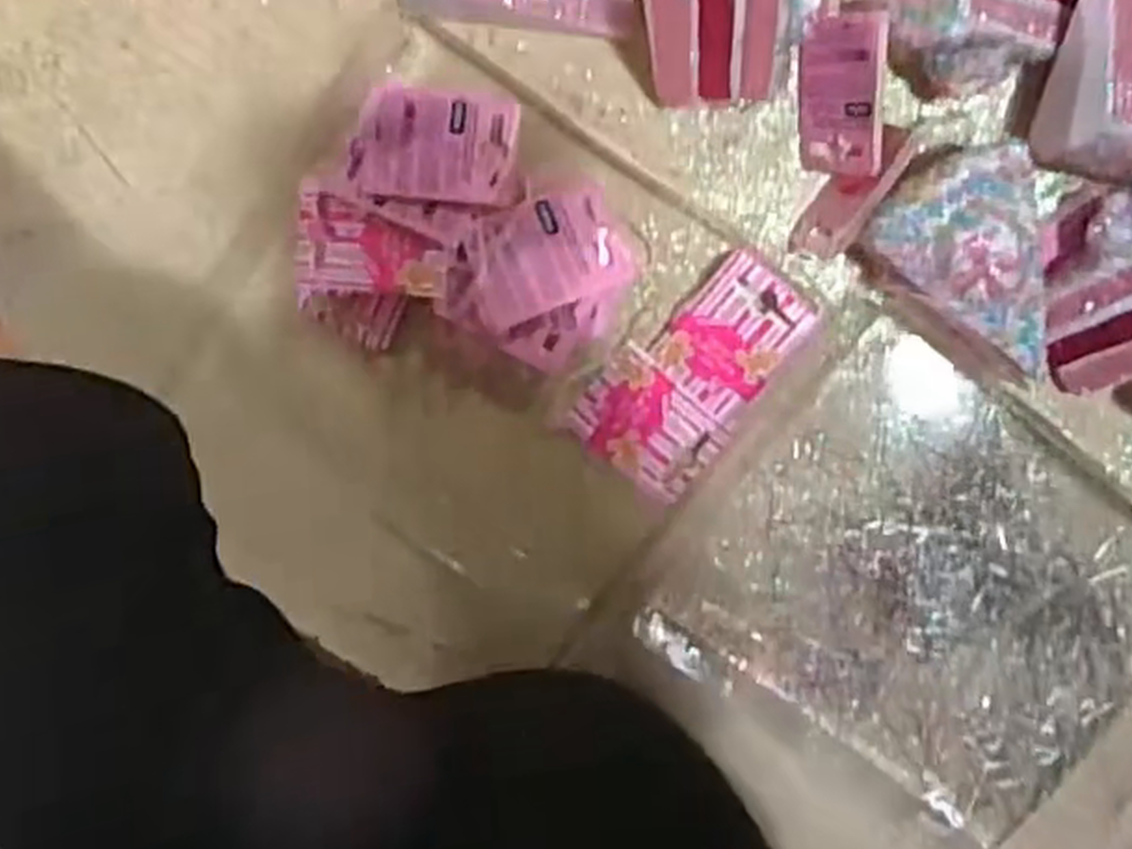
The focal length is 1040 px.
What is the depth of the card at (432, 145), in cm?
41.1
